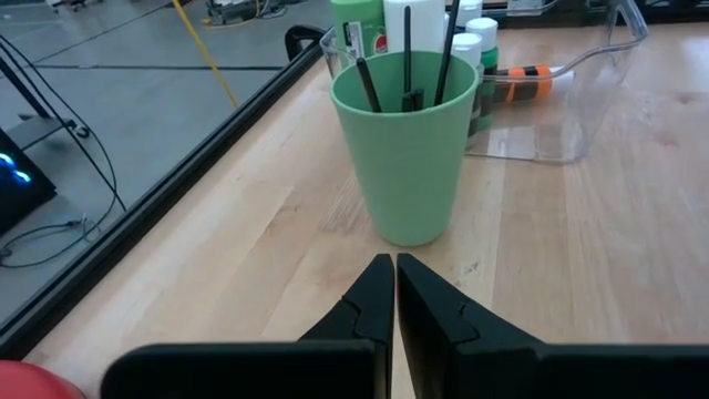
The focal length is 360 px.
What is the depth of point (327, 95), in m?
0.49
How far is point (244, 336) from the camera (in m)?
0.24
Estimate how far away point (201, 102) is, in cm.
252.5
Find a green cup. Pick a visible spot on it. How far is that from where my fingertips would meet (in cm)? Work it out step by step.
Where the fingertips would meet: at (390, 266), depth ≈ 11.0 cm
Green cup: at (407, 145), depth ≈ 20.1 cm
Ahead = object depth − fingertip depth = 20.1 − 11.0 = 9.1 cm
Right of the fingertips ≈ 1.8 cm
Down from the fingertips ≈ -5.2 cm
Straight-line distance = √(ahead² + right² + down²) = √(9.1² + 1.8² + (-5.2)²) = 10.6 cm
